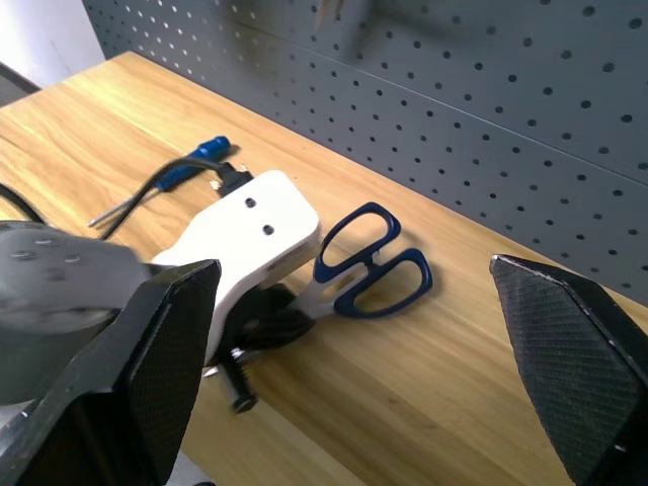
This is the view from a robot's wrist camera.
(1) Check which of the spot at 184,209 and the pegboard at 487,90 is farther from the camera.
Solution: spot at 184,209
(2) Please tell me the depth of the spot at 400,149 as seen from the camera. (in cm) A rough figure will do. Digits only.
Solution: 39
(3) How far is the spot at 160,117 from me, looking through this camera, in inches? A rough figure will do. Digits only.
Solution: 19
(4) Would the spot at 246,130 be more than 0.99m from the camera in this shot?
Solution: no
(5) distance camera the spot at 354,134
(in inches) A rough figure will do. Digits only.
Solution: 16
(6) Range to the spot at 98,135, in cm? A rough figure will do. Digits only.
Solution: 46
